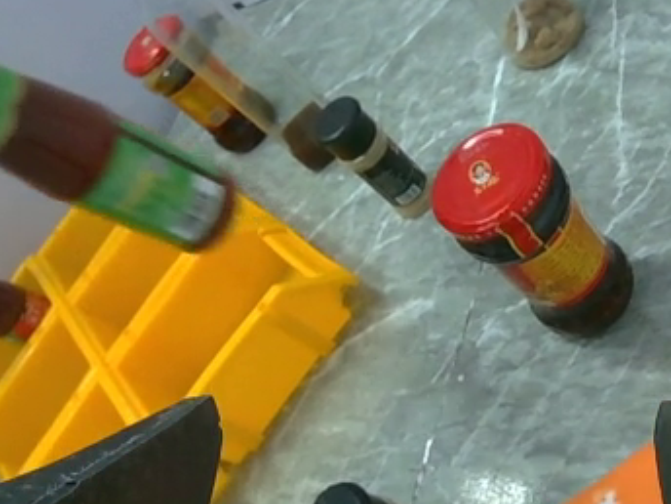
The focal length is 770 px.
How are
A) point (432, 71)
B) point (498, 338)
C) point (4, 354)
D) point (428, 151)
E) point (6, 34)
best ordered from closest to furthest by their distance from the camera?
point (498, 338), point (428, 151), point (432, 71), point (4, 354), point (6, 34)

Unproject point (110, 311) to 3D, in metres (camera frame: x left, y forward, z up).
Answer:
(0.203, 0.738, -0.056)

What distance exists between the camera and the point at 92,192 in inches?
15.90

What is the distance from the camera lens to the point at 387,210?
0.635m

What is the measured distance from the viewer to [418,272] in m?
0.575

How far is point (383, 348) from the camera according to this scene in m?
0.560

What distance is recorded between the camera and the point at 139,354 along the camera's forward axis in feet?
2.078

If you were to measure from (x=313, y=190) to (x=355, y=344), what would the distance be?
187mm

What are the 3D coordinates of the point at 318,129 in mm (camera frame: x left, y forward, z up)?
(10, 559, 85)

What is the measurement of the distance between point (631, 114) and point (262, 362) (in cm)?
31.4

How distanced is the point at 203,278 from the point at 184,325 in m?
0.042

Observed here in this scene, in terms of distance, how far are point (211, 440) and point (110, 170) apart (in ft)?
0.914

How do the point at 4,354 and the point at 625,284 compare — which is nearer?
the point at 625,284

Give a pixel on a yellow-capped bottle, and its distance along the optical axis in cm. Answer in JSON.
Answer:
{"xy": [84, 155], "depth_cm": 39.4}

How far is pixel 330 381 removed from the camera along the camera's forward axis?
22.77 inches

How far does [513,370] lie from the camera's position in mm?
476

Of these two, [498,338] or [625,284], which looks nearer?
[625,284]

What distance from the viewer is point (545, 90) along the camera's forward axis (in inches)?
23.00
